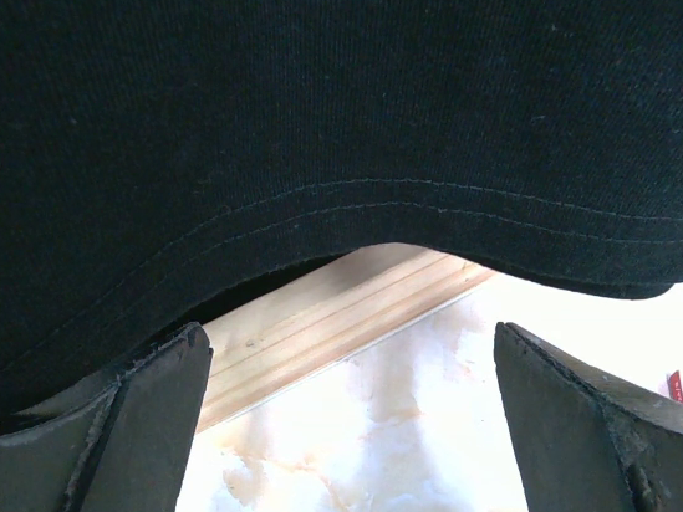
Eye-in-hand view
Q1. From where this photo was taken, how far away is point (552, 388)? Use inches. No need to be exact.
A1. 4 in

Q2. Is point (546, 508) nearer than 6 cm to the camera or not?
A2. no

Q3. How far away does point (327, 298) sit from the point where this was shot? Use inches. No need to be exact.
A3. 7 in

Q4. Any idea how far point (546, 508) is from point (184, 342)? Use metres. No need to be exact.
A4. 0.10 m

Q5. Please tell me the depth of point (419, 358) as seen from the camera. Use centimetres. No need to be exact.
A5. 22 cm

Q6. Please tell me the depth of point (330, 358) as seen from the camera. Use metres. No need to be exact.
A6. 0.22 m

